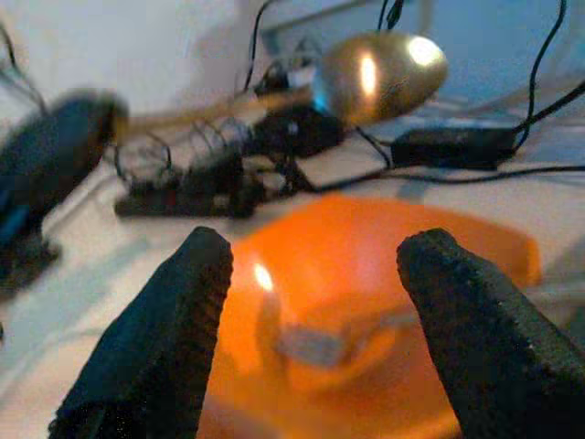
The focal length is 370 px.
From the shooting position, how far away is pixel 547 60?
337 mm

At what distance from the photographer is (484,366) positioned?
6.5cm

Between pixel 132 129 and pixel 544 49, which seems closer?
pixel 132 129

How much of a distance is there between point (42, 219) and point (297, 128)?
433 millimetres

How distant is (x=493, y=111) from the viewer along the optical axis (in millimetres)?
405

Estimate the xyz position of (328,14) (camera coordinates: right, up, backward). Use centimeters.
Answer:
(5.8, 30.9, -57.3)

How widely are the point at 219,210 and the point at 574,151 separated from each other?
381 millimetres

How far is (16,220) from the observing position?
0.157 m

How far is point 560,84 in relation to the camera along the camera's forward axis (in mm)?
337

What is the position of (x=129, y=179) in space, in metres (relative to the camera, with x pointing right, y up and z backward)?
(-0.287, 0.057, -0.651)

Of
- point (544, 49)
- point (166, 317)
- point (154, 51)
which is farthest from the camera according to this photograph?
point (154, 51)

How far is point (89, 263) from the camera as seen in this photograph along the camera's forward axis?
1.524ft

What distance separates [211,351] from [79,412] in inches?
1.13

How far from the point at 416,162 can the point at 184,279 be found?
1.366 ft

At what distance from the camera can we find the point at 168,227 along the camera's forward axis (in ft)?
1.632

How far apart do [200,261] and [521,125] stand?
1.334 feet

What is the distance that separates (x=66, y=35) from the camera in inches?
21.97

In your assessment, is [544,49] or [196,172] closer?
[544,49]

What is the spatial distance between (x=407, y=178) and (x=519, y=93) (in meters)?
0.140

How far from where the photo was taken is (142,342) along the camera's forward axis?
0.062 m

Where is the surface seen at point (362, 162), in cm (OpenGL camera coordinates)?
(9.9, 6.9, -51.2)

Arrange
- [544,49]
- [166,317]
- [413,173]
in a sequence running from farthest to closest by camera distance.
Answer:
[413,173] → [544,49] → [166,317]

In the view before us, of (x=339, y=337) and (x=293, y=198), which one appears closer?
(x=339, y=337)
